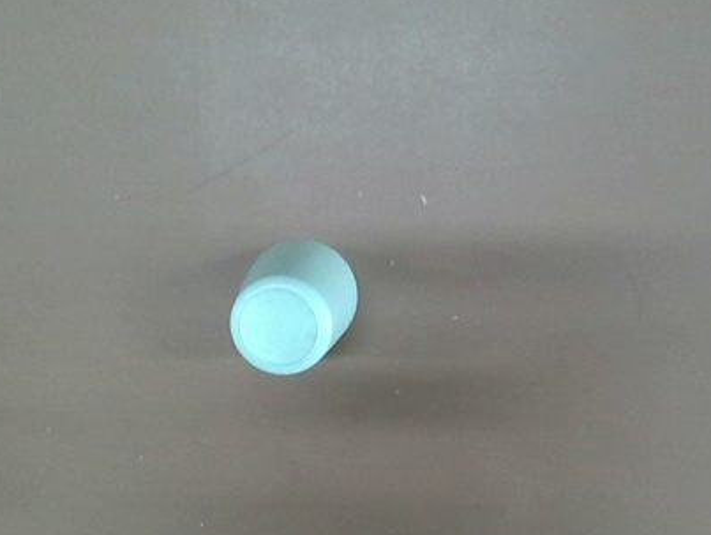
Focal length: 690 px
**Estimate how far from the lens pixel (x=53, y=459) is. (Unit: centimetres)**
48.6

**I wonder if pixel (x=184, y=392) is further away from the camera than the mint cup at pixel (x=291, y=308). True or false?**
True

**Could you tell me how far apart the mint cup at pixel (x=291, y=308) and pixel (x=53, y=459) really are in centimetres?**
24.9

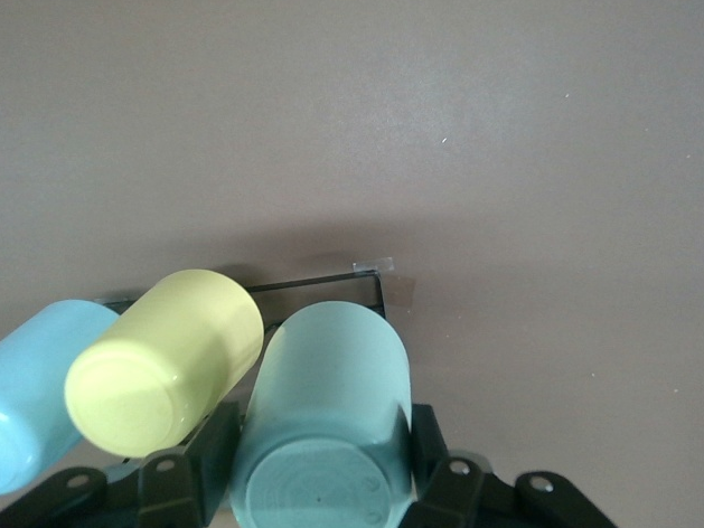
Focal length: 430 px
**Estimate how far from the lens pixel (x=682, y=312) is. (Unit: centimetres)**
32.8

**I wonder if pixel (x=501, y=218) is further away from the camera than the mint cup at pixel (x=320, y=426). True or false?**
True

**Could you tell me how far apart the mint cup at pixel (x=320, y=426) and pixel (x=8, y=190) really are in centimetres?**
34.2

